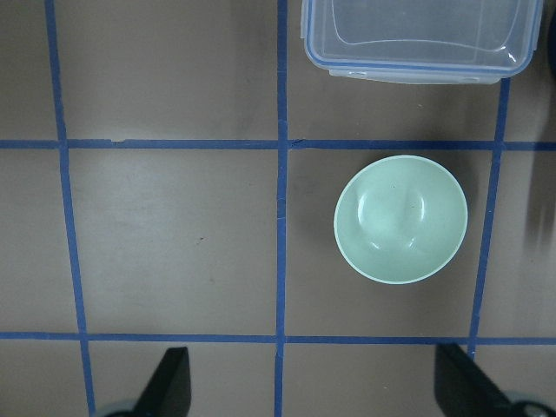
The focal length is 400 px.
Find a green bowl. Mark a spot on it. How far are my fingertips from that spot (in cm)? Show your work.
Where the fingertips would meet: at (309, 354), depth ≈ 16.0 cm
Green bowl: at (400, 216), depth ≈ 45.7 cm
Ahead = object depth − fingertip depth = 45.7 − 16.0 = 29.7 cm
Right of the fingertips ≈ 12.5 cm
Down from the fingertips ≈ -4.8 cm
Total distance = √(ahead² + right² + down²) = √(29.7² + 12.5² + (-4.8)²) = 32.6 cm
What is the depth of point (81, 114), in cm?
44.1
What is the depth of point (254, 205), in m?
0.461
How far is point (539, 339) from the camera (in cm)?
49.5
